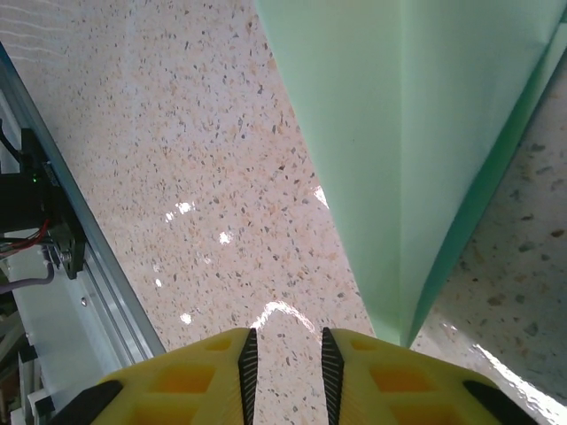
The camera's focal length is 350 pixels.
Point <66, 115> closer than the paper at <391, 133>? No
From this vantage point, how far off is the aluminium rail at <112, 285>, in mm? About 308 mm
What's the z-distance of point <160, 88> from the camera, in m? About 0.193 m
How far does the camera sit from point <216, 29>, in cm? About 15.1 cm
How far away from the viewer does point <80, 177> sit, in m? About 0.321 m
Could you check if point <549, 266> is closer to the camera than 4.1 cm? No
